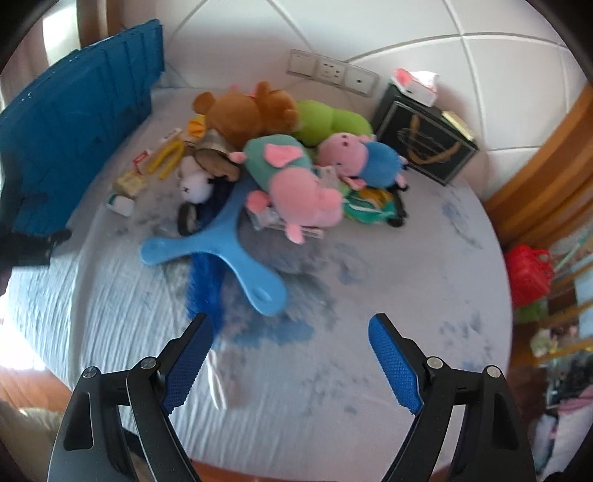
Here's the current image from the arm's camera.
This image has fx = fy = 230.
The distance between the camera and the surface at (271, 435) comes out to 26 cm.
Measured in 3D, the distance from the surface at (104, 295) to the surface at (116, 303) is 3 cm.
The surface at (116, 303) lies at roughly 29 cm from the camera.
